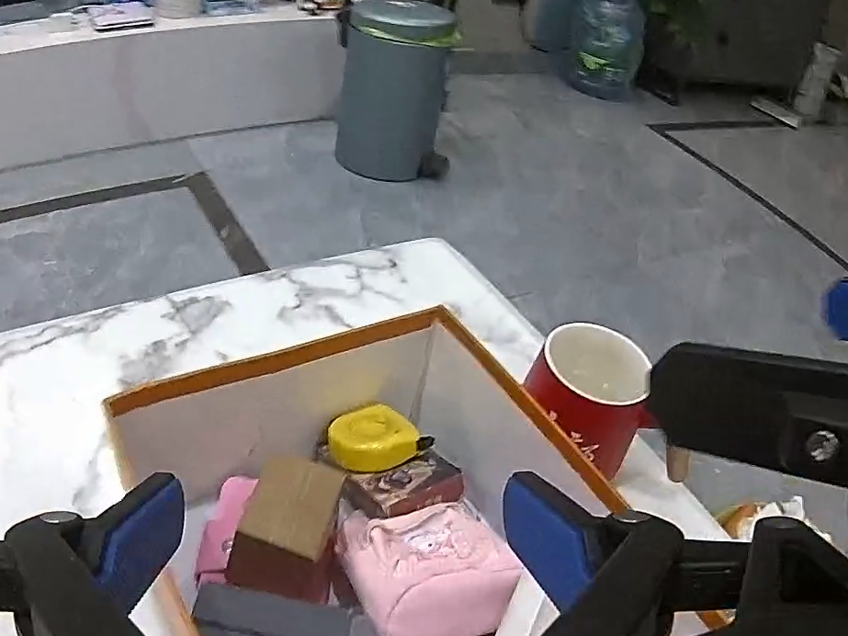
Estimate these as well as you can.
**Question:** If the image were mirrored left to right before planning, on which side, left or right, would the red mug appear?
**Answer:** left

**Question:** If you stood in front of the camera looking at it, would the brown cardboard block at (292, 507) be on your left?
**Answer:** no

**Question:** Going to the red mug after the patterned booklet, would the gripper head left or right?
**Answer:** right

